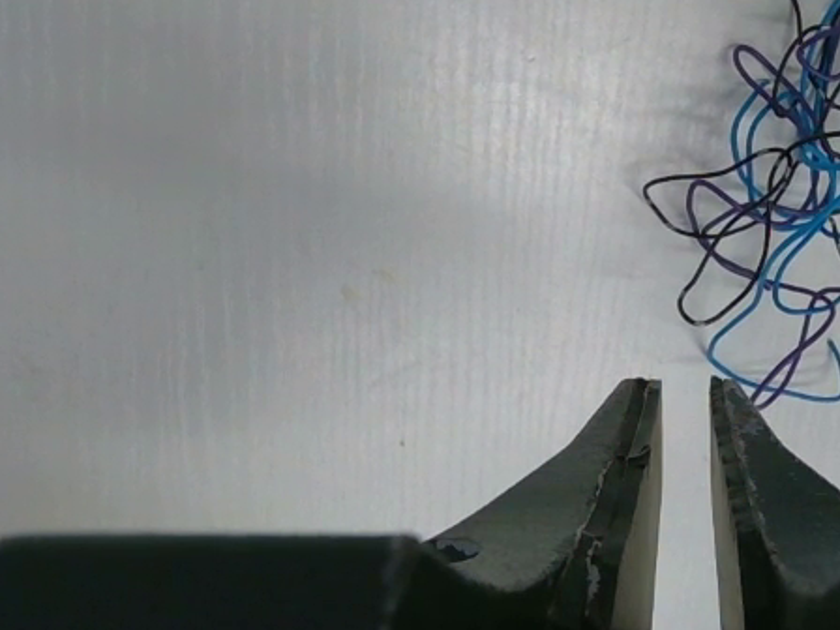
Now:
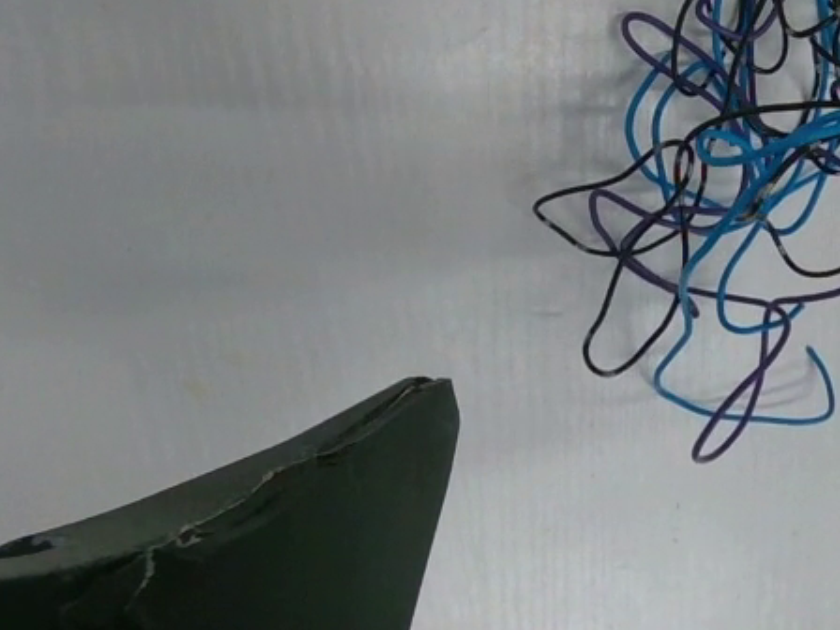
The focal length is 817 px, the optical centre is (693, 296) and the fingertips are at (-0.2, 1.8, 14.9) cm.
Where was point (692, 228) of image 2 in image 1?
[770, 221]
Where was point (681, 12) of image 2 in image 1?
[788, 50]
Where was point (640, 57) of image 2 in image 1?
[744, 80]
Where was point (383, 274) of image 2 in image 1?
[511, 223]
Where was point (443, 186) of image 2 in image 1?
[572, 159]
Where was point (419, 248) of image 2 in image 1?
[543, 206]
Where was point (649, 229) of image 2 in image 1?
[737, 218]
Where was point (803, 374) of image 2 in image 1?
[823, 361]
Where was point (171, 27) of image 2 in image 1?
[393, 0]
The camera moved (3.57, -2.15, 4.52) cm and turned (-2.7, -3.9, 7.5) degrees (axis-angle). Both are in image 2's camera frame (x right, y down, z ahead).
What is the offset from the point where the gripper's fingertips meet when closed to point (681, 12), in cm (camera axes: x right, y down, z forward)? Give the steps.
In image 1: (788, 50)
Lens distortion: small
Without the rotation = (788, 50) rotated by (2.7, 3.9, -7.5) degrees = (810, -9)
Parallax in x = 810 − 681 = 129 px
Pixels from centre = 810 − 693 = 117 px
Depth = (focal length × move right − pixels from centre × move ahead) / parallax = (817 × 3.57 − 117 × 4.52) / 129 = (2916.69 − 528.84) / 129 = 2387.85 / 129 = 18.5 cm
Right of the camera = (x − centre x) × depth / focal length = (681 − 693) × 18.5 / 817 = -0.3 cm
Down from the camera = (y − centre y) × depth / focal length = (12 − 296) × 18.5 / 817 = -6.4 cm
Offset = (right, down, depth) − fingertips = (-0.3, -6.4, 18.5) − (-0.2, 1.8, 14.9) = (-0.1, -8.2, 3.6) cm
Between the fingers? no
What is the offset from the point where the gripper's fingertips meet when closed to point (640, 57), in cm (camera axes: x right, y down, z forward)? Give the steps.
In image 1: (744, 80)
Lens distortion: small
Without the rotation = (744, 80) rotated by (2.7, 3.9, -7.5) degrees = (769, 28)
Parallax in x = 769 − 640 = 129 px
Pixels from centre = 769 − 693 = 76 px
Depth = (focal length × move right − pixels from centre × move ahead) / parallax = (817 × 3.57 − 76 × 4.52) / 129 = (2916.69 − 343.52) / 129 = 2573.17 / 129 = 19.9 cm
Right of the camera = (x − centre x) × depth / focal length = (640 − 693) × 19.9 / 817 = -1.3 cm
Down from the camera = (y − centre y) × depth / focal length = (57 − 296) × 19.9 / 817 = -5.8 cm
Offset = (right, down, depth) − fingertips = (-1.3, -5.8, 19.9) − (-0.2, 1.8, 14.9) = (-1.1, -7.6, 5.0) cm
Between the fingers? no
